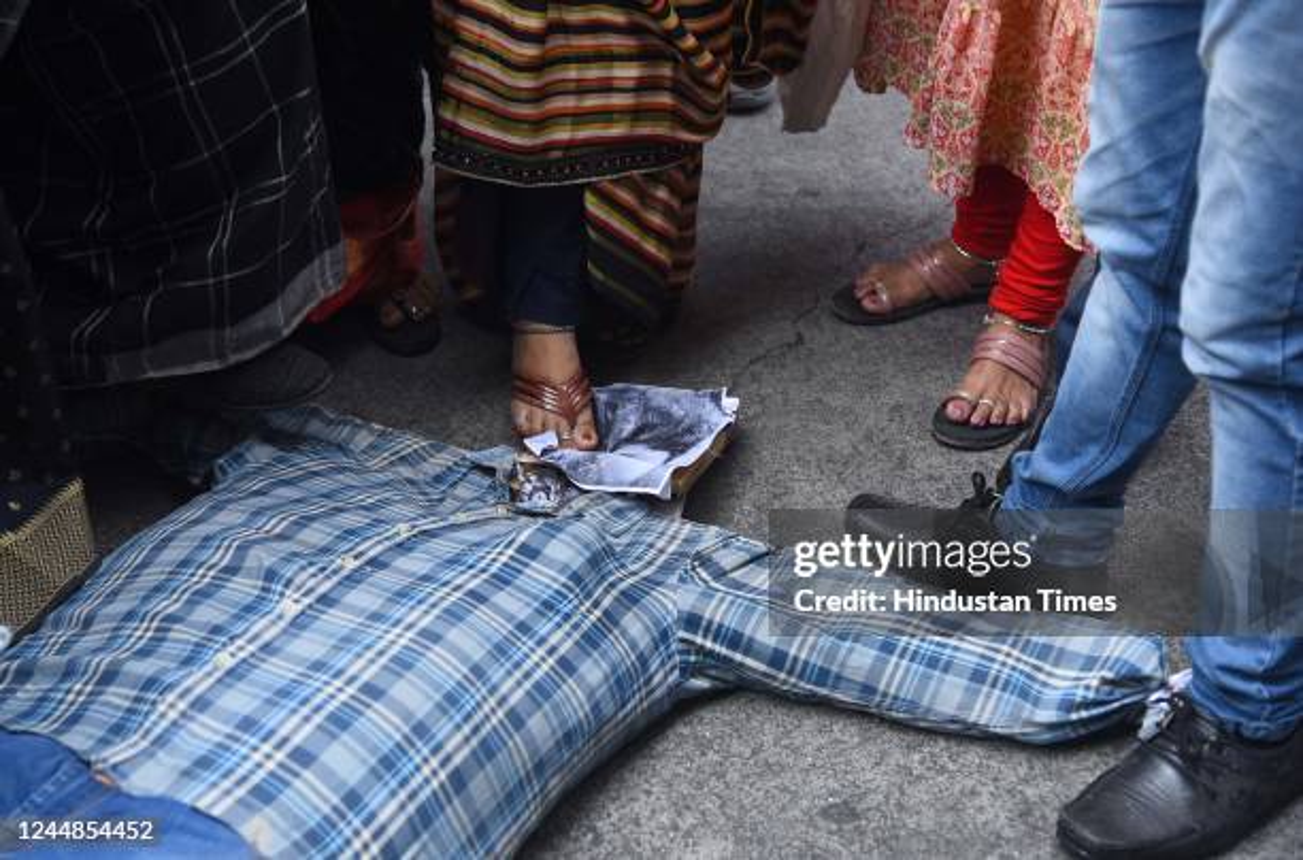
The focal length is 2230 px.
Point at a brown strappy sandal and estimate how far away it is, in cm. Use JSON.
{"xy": [931, 279], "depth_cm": 273.3}
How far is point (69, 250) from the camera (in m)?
2.28
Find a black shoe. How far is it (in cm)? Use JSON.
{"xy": [967, 533], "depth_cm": 220.9}
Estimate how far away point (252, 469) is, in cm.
229.8
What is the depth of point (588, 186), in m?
2.43
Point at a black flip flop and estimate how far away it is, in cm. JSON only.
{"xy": [997, 431], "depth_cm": 250.7}
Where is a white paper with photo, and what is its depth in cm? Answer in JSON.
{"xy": [641, 437], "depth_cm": 249.3}
